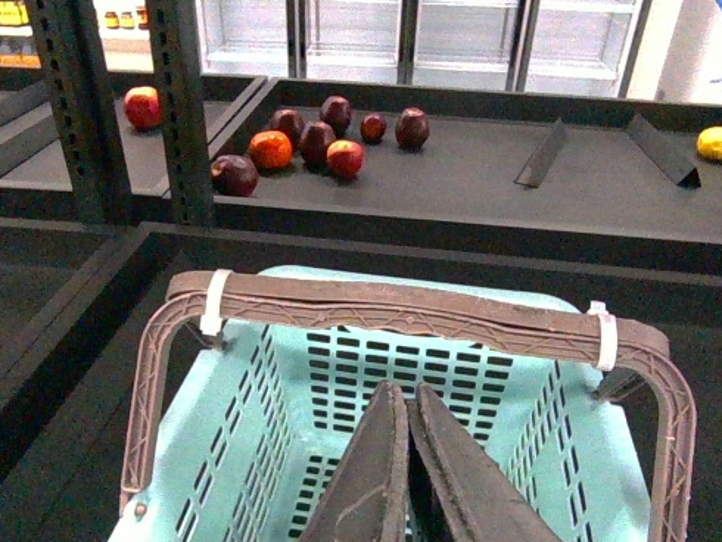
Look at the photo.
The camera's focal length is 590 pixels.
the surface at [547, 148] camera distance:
129.7 centimeters
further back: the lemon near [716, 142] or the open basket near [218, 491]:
the lemon
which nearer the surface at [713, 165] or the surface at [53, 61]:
the surface at [53, 61]
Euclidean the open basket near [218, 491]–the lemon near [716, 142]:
130.6 centimeters
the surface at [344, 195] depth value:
112.4 centimeters
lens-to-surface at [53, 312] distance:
66.2 centimeters
